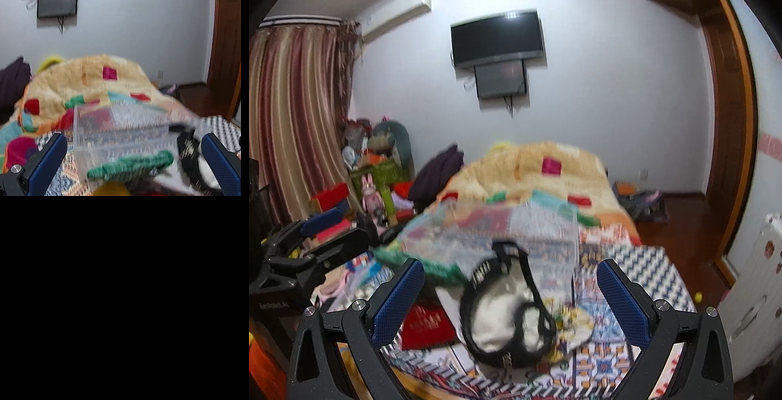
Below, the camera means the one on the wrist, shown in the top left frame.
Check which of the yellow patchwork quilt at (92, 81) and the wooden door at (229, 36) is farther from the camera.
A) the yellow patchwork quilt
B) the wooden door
B) the wooden door
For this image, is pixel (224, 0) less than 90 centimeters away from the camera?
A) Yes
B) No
B) No
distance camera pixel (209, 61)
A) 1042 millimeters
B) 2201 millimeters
B) 2201 millimeters
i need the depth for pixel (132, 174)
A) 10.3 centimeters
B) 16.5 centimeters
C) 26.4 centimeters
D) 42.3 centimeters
B) 16.5 centimeters
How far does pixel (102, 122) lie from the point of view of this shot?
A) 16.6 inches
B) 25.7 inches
A) 16.6 inches
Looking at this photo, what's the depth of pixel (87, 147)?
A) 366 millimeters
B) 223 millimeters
B) 223 millimeters
